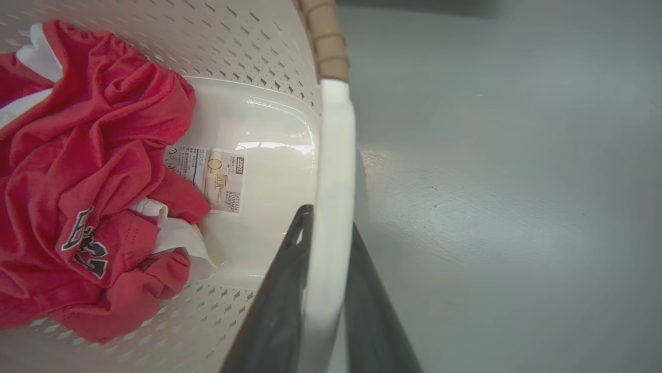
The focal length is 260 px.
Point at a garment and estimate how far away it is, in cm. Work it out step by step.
Location: (88, 131)
Edge pixels: (104, 32), (104, 340)
Apparent size = 340 - 32 = 308 px
Actual size ≈ 21.0 cm
Depth = focal length × actual size / apparent size = 260 × 21.0 / 308 = 17.7 cm
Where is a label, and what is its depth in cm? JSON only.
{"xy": [210, 166], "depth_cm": 23.5}
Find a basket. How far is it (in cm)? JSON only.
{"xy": [254, 49], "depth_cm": 16.1}
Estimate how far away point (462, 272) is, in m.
0.21
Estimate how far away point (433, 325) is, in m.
0.21
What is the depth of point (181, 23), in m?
0.15
